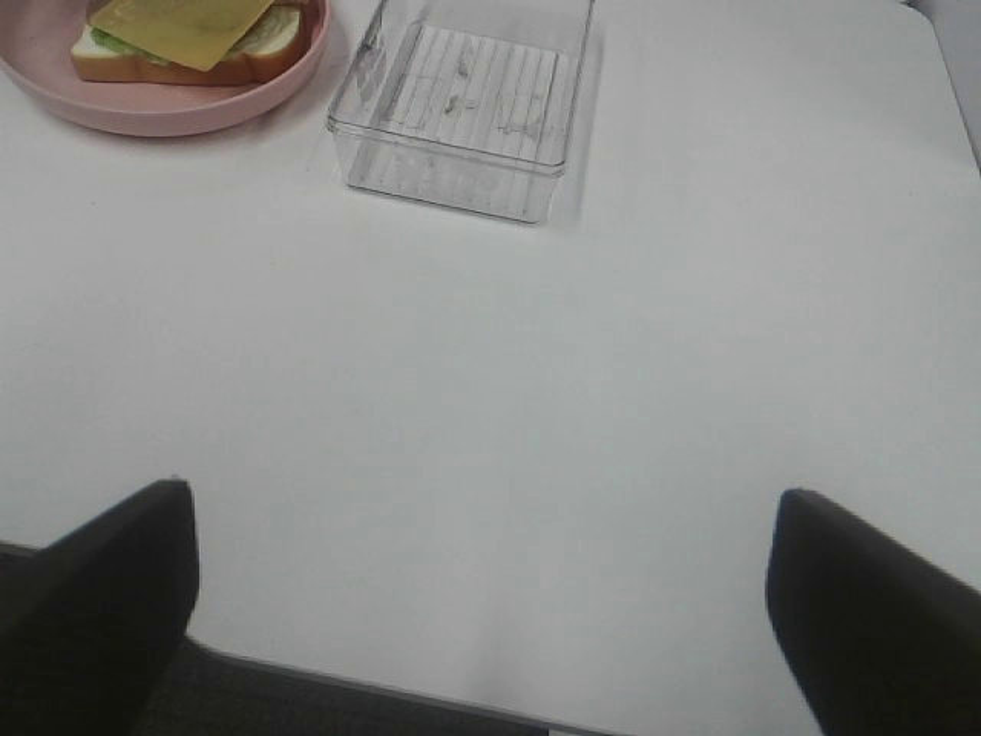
1. What's the along-axis gap between the gripper tips and the bread slice at pixel (273, 42)?
I'd say 415 millimeters.
2. in my own camera frame should I move up or down so I'm pointing straight at the bread slice at pixel (273, 42)
Nudge it up.
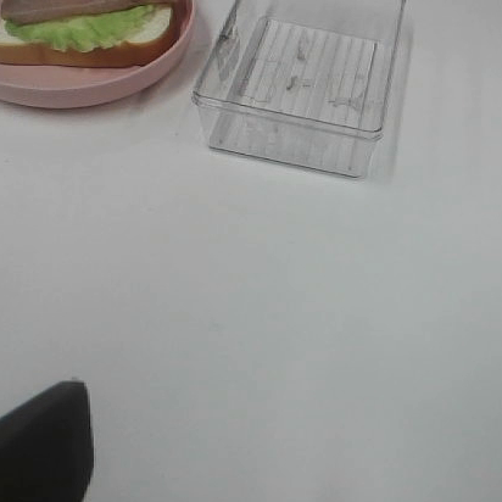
3. What's the along-axis gap between the gripper tips and the bread slice?
I'd say 402 millimeters.
4. in my own camera frame should I move up or down so I'm pointing straight at the bread slice
Nudge it up.
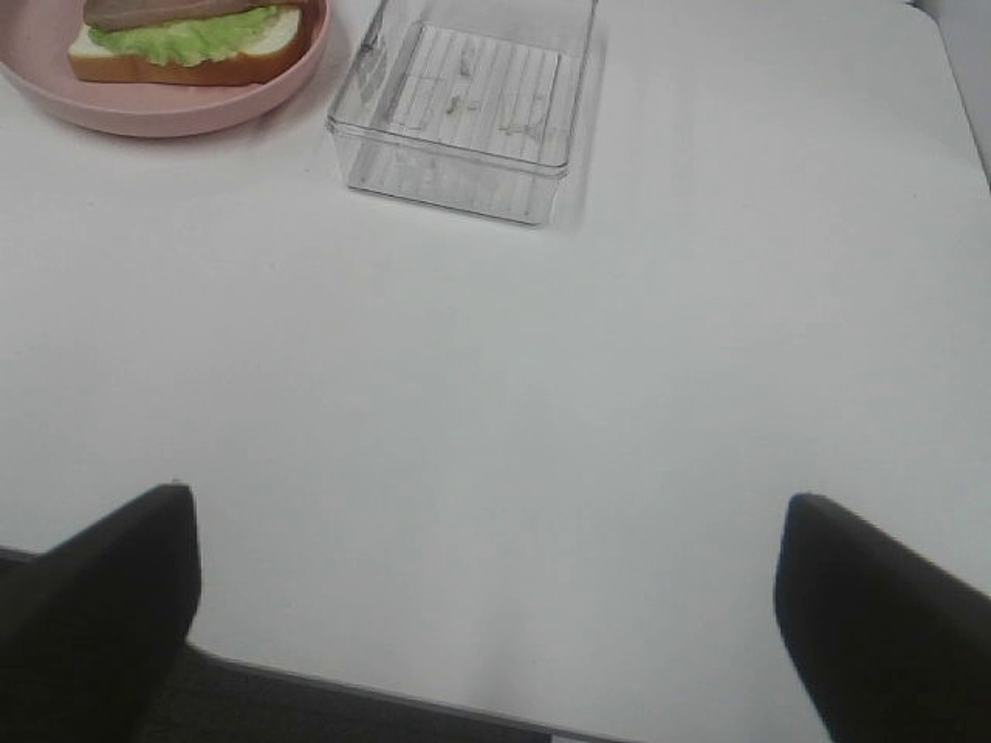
5. What's the along-axis gap between the gripper tips and the bread slice?
I'd say 405 millimeters.
6. in my own camera frame should I move up or down so I'm pointing straight at the bread slice
Nudge it up.
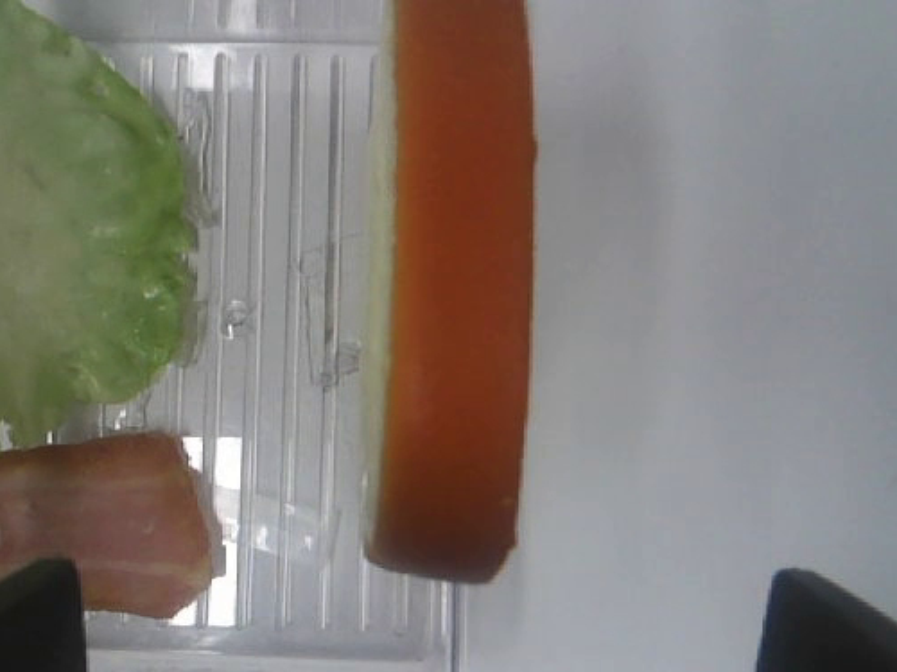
7. What's the along-axis gap between the gripper tips and the bread slice at pixel (452, 120)?
I'd say 13 millimeters.
8. in my own camera frame should I move up or down so I'm pointing straight at the bread slice at pixel (452, 120)
Nudge it up.
